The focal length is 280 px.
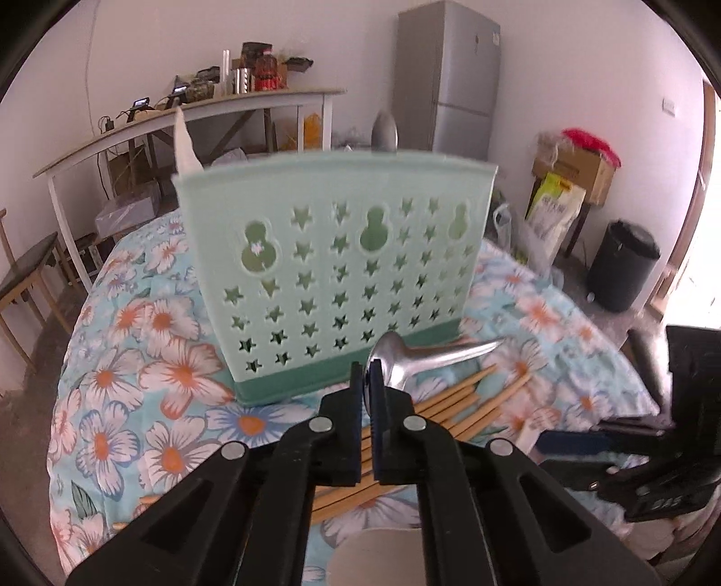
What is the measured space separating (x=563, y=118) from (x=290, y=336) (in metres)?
2.152

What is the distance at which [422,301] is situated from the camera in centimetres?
18.5

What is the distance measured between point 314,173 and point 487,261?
26.8 centimetres

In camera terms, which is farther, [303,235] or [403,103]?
[403,103]

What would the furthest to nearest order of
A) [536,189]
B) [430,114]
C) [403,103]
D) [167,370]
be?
1. [403,103]
2. [430,114]
3. [536,189]
4. [167,370]

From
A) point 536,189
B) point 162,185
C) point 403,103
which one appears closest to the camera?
point 162,185

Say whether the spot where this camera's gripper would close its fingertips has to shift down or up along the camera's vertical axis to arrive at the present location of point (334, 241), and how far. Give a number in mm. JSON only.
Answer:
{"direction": "up", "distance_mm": 65}

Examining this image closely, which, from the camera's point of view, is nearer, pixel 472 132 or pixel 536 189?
pixel 536 189

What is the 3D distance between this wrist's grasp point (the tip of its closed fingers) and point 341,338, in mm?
42

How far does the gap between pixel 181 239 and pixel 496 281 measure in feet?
1.270

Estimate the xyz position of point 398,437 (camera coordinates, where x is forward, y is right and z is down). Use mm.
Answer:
(76, 11, 40)

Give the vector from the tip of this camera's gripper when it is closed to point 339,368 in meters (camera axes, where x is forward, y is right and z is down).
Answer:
(0.048, -0.013, 0.008)

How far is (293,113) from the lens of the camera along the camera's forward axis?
1586 millimetres

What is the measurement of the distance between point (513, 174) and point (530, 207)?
0.652 meters

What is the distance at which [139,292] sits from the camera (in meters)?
0.224

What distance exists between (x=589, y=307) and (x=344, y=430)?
1579 mm

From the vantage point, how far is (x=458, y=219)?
0.161m

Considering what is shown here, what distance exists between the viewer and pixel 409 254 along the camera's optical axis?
0.158m

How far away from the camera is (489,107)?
1565 mm

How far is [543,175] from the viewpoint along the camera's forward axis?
1227 mm

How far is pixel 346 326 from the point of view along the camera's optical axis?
16.5cm

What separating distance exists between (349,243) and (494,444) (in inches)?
4.37

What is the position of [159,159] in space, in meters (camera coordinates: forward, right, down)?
(1.387, -1.433, -1.025)

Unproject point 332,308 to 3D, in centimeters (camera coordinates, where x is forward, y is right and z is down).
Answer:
(15.4, -1.6, 0.3)

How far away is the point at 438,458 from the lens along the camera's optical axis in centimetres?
6.2

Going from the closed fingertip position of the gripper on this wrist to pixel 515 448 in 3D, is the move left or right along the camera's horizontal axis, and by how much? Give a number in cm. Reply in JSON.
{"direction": "right", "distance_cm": 4.5}

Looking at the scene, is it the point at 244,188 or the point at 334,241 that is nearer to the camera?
the point at 244,188
